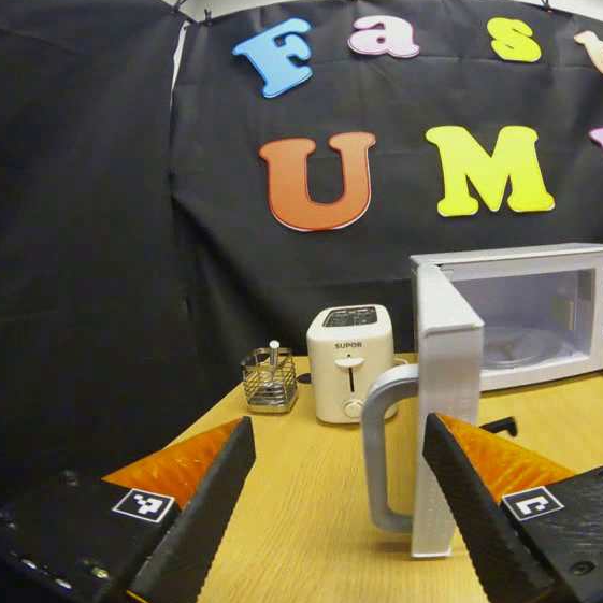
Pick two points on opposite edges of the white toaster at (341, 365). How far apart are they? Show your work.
Real size: about 11.0 cm
Edges: (310, 367), (394, 362)
Size in the image = sqrt((394 - 310)^2 + (367 - 362)^2) = 84 px
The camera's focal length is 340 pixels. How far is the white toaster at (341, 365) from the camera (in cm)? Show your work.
Distance from the camera = focal length * real size / size in the image = 340 * 11.0 / 84 = 44.5 cm
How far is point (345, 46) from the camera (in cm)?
81.6
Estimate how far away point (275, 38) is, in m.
0.818
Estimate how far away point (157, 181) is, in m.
0.760
